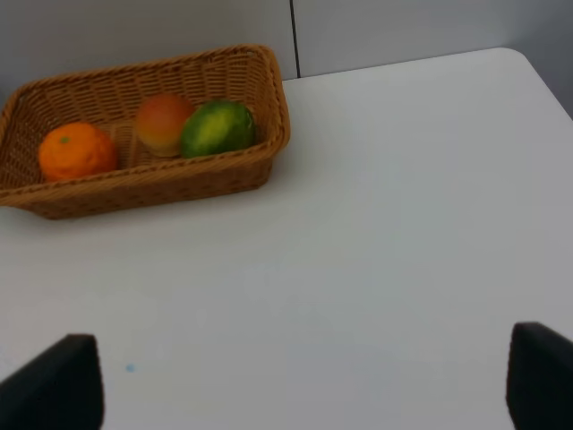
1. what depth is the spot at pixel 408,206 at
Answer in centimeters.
around 50.3 cm
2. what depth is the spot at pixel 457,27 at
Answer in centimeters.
around 63.5 cm
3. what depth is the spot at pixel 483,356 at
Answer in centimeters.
around 39.4 cm
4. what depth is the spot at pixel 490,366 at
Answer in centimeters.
around 38.9 cm
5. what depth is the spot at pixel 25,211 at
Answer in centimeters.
around 56.3 cm
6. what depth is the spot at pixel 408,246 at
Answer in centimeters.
around 47.1 cm
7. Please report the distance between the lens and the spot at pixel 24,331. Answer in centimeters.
around 46.1 cm
